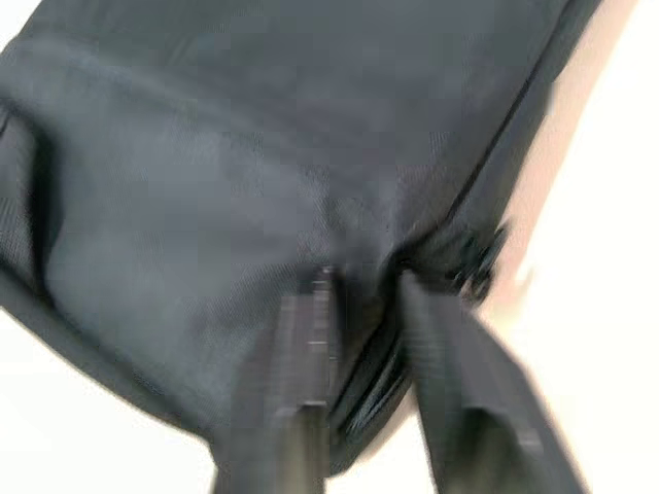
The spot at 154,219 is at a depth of 13.1 cm.
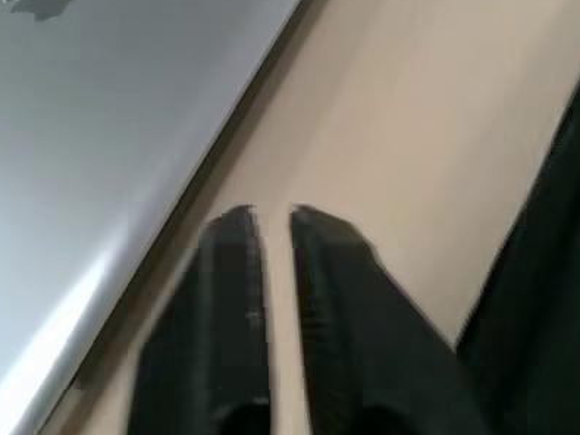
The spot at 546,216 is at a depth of 16.4 cm.
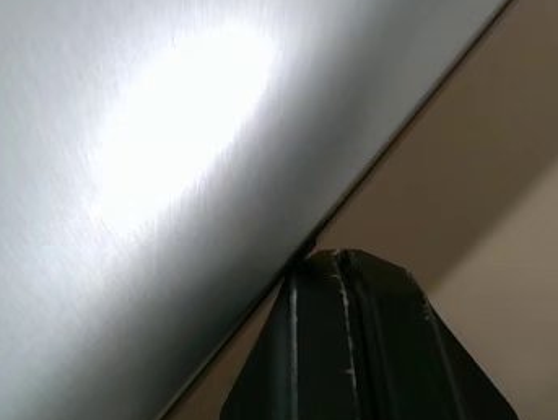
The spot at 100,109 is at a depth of 7.8 cm.
